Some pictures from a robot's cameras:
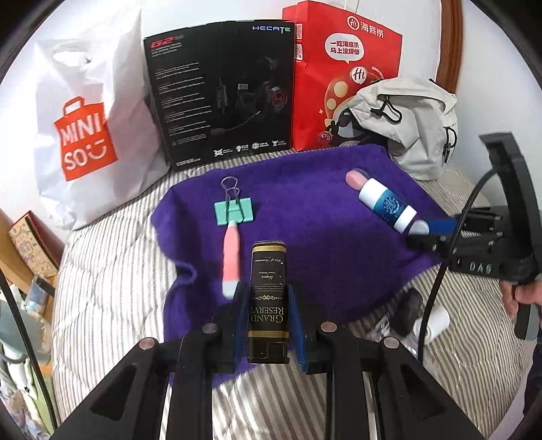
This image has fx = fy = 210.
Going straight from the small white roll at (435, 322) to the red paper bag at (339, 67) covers 0.358 metres.
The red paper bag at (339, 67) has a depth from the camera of 0.232 metres.
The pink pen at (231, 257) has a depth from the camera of 0.199 metres.
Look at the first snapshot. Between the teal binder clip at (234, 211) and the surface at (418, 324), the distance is 0.232 metres.
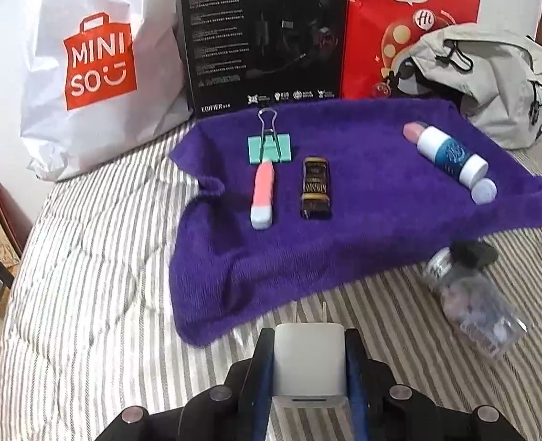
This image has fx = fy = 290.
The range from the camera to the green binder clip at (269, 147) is 0.287 metres.
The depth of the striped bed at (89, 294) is 0.204 metres.
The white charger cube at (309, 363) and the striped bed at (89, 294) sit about 0.198 metres from each other.
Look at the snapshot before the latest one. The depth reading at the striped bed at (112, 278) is 0.199 metres.
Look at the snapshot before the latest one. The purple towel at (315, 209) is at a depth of 0.252 metres.
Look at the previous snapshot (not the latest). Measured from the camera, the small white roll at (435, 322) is 0.134 metres away.
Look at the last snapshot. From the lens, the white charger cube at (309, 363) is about 0.094 metres away.
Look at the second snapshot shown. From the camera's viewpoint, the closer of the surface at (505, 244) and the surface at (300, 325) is the surface at (300, 325).
